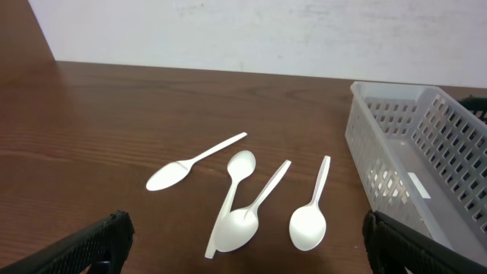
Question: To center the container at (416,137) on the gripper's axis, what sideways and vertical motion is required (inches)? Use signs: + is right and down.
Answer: [10.1, 3.5]

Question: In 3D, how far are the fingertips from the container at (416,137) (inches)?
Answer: 14.9

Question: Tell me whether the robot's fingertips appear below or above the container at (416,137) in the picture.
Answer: below

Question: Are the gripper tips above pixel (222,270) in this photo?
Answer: yes

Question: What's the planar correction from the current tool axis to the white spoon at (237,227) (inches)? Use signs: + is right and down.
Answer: [-0.3, 5.0]

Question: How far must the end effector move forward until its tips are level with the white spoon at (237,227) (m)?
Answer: 0.121

